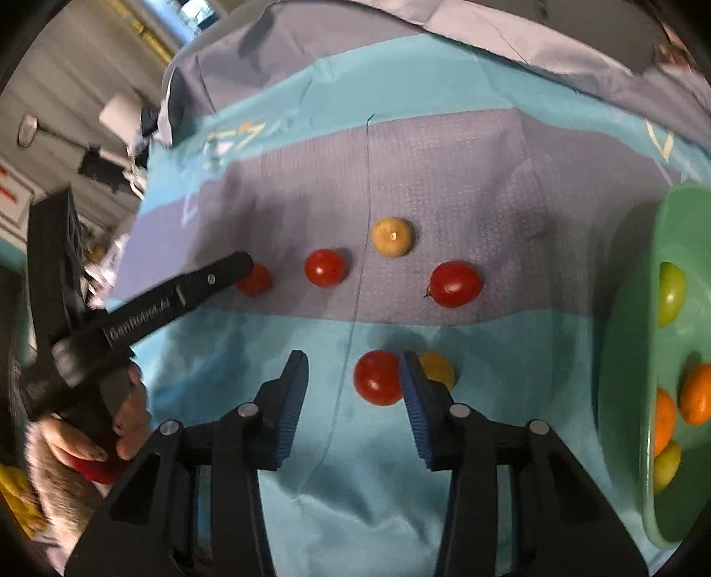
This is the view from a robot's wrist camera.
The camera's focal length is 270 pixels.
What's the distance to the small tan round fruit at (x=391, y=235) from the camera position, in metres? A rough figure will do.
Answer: 0.17m
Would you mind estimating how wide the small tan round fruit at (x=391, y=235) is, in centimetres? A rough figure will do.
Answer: 3cm
